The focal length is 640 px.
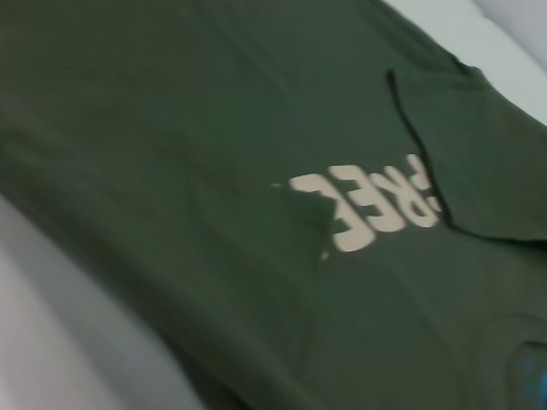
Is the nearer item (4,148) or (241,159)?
(4,148)

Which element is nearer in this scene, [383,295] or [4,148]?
[4,148]

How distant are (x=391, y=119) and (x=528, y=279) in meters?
0.150

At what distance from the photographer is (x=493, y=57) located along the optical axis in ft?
2.572

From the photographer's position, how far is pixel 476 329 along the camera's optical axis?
0.353 meters

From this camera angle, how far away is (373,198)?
0.391m

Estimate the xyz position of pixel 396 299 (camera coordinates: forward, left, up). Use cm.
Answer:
(33.2, -6.3, -4.9)

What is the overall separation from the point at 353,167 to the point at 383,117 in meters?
0.093

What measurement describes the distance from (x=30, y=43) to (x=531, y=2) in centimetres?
75.0

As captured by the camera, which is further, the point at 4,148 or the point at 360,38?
the point at 360,38

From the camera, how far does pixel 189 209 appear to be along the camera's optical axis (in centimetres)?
29.3

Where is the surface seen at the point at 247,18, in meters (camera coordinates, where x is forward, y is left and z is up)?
(0.473, 0.019, 0.136)

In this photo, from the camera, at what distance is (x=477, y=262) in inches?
15.94

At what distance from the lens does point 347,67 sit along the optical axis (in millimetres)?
511

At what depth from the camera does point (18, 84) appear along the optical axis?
291 mm

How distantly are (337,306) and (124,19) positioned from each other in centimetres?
20.9

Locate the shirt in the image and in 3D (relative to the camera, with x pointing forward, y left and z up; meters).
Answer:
[205,116], at (0.354, 0.037, 0.048)

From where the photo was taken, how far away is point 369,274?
1.095 ft
